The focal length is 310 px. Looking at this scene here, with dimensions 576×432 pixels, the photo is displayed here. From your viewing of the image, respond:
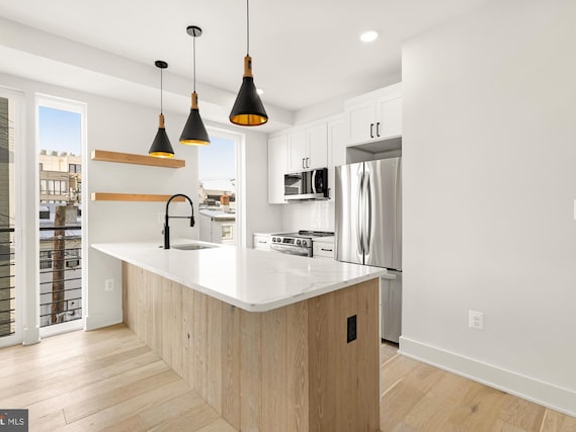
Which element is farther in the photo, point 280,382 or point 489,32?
point 489,32

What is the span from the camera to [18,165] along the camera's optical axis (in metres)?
2.78

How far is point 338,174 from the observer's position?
3.36 metres

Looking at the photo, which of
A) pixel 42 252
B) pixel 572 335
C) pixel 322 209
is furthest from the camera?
pixel 322 209

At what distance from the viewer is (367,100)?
319 centimetres

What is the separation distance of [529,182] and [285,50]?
2150 millimetres

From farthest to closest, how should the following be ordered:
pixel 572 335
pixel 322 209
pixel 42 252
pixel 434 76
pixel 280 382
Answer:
pixel 322 209, pixel 42 252, pixel 434 76, pixel 572 335, pixel 280 382

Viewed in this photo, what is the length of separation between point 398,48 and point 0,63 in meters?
3.32

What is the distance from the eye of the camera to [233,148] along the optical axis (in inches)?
178

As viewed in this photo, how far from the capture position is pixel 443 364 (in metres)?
2.41

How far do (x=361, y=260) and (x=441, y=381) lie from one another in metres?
1.19

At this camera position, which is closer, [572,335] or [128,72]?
[572,335]

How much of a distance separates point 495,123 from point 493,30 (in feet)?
2.10

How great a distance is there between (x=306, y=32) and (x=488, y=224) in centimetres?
200

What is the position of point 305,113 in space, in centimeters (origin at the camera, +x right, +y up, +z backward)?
(23, 141, -429)

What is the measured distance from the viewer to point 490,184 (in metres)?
2.18

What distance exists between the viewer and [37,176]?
2865 mm

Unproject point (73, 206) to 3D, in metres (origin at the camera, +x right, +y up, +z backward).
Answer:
(-2.23, 0.09, -3.19)

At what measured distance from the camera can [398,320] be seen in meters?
2.84

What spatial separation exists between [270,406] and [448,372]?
5.23ft

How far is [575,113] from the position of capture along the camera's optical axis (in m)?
1.86

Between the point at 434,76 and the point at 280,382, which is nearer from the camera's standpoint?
the point at 280,382

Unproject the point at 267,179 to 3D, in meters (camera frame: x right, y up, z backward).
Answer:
(-0.31, 0.56, -4.76)
